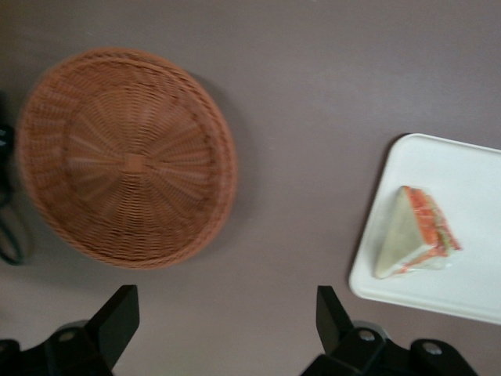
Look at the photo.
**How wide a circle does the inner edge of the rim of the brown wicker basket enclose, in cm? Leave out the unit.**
27.5

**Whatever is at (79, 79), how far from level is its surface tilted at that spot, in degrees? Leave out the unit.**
59

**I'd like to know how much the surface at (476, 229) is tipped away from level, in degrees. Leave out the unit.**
1

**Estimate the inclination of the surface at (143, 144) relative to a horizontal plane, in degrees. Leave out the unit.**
1

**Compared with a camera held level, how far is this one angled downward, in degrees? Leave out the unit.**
75

